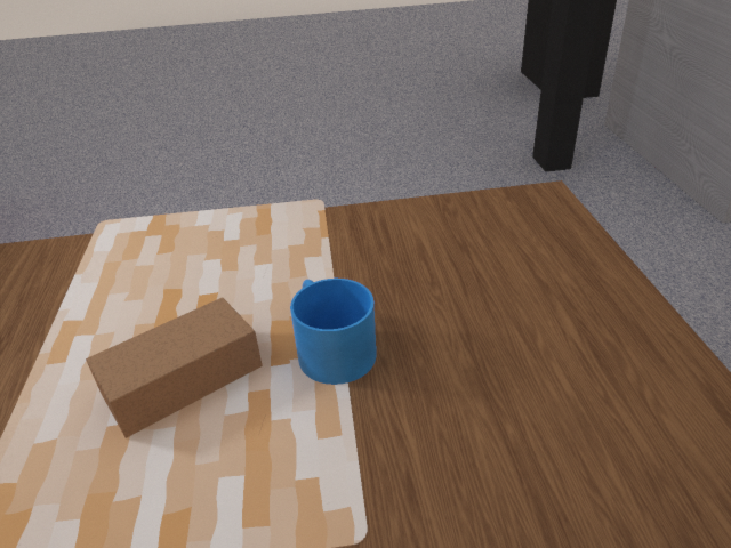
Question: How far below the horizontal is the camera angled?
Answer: 36 degrees

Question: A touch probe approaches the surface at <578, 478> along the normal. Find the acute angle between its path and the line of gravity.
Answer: 0 degrees

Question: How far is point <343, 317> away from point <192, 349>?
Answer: 17.9 cm

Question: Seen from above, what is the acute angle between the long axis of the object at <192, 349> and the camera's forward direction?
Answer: 55 degrees

